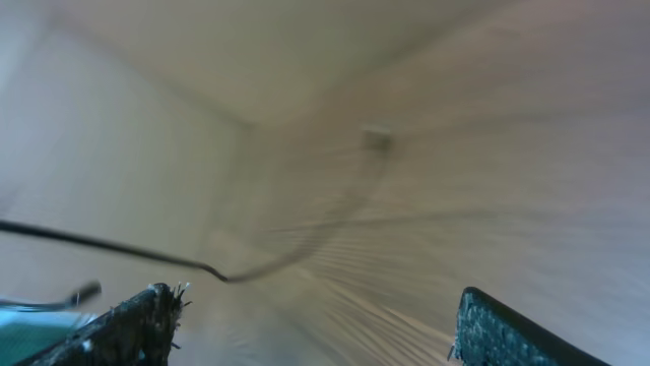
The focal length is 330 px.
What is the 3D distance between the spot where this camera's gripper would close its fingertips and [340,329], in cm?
33.1

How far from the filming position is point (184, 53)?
84.8 centimetres

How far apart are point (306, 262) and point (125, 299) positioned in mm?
831

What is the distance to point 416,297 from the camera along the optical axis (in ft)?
1.057

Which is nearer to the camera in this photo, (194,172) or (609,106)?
(609,106)

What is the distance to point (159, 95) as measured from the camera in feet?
3.553

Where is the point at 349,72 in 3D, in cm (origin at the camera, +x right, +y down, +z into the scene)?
(5.5, -21.5, 65.1)

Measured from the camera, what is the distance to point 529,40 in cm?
32.9

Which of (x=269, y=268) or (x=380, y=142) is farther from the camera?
(x=269, y=268)

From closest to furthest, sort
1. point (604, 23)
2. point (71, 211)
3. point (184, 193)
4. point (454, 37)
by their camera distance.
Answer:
point (604, 23)
point (454, 37)
point (71, 211)
point (184, 193)

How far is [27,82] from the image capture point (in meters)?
0.912

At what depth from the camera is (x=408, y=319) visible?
12.60 inches

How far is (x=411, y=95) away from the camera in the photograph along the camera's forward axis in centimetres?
45.5

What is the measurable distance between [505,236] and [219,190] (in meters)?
1.015

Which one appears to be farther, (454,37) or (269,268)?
(269,268)

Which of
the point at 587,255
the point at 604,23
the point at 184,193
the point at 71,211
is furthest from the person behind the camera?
the point at 184,193

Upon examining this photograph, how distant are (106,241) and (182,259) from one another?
9.21 inches

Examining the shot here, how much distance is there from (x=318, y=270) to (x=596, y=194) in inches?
13.38

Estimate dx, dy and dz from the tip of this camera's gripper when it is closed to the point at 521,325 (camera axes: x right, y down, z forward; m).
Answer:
(0.043, -0.004, -0.025)

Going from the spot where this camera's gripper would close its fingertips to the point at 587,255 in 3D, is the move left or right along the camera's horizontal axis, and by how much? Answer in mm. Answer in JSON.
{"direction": "right", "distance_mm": 181}

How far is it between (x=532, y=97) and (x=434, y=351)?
0.246m

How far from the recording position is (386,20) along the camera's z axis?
489 millimetres

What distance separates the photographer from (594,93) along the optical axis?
0.259m

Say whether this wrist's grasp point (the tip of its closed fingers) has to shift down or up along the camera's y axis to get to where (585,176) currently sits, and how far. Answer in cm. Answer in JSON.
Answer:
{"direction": "up", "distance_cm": 3.9}

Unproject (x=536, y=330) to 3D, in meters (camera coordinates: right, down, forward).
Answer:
(0.044, 0.031, 0.067)

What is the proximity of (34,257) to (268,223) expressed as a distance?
741 mm

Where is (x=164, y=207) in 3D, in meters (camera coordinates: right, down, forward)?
(-0.525, 0.088, 1.091)
